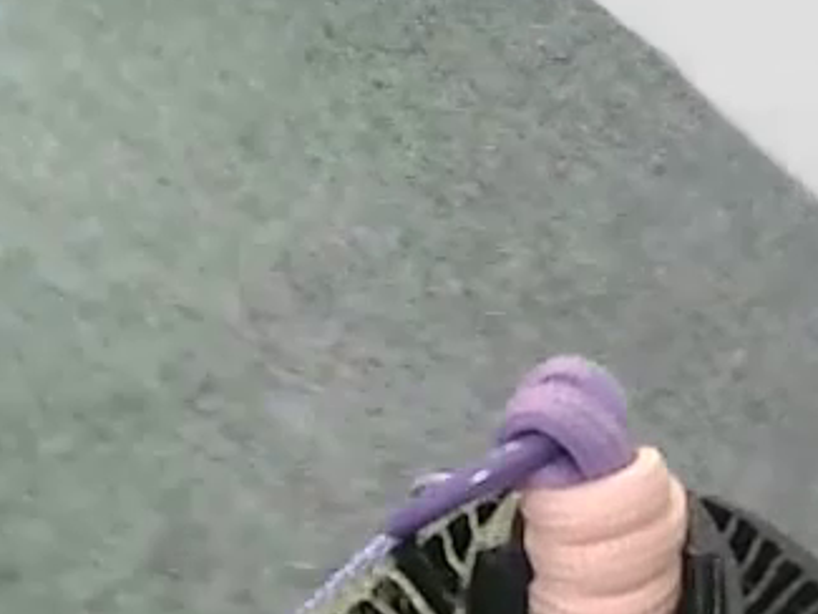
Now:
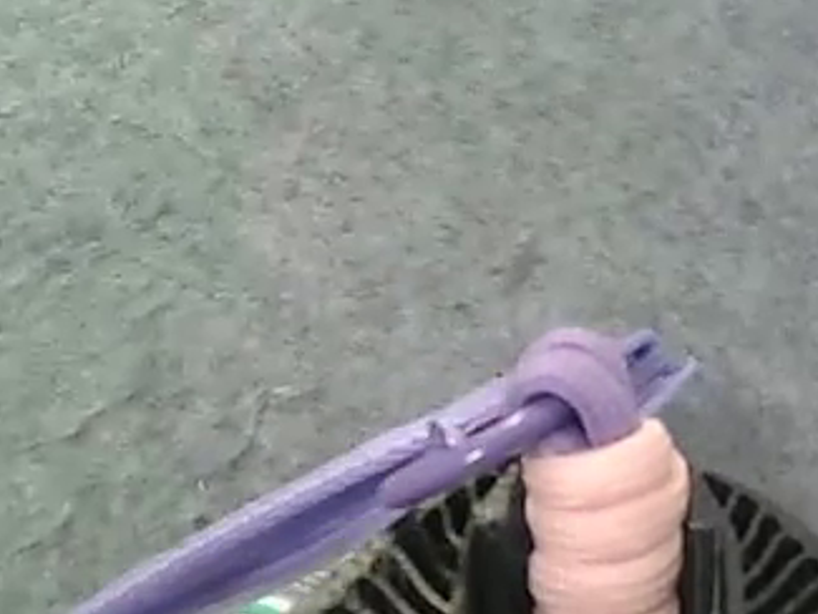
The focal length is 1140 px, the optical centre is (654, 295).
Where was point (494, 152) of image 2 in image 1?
[520, 346]
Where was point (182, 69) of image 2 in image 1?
[236, 258]
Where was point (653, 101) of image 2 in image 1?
[667, 305]
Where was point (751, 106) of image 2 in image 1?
[760, 313]
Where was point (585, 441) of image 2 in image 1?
moved
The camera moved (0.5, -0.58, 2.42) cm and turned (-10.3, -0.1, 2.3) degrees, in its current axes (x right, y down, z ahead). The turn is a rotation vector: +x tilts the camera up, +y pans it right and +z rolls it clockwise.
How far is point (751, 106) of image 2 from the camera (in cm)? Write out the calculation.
In image 1: (760, 313)
Lens distortion: small
With the camera's turn undone = (760, 313) rotated by (10.3, 0.1, -2.3) degrees = (760, 102)
Disparity in x = 760 - 751 = 9 px, too small to triangulate
Depth by eye ≈ 47.6 cm
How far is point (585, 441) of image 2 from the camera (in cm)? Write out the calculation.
In image 1: it moved, so can't triangulate
Depth by eye ≈ 12.8 cm
